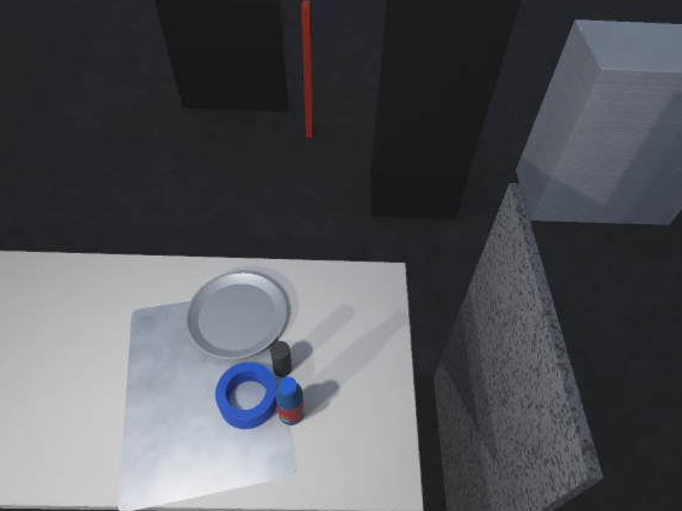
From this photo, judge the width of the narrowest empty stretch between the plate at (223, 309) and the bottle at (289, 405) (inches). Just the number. 5
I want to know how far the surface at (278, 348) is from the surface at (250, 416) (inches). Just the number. 5
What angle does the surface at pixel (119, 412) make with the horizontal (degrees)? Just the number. 2
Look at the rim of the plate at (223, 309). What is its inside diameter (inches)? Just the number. 8
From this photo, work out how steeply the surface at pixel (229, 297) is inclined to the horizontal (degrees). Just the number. 0
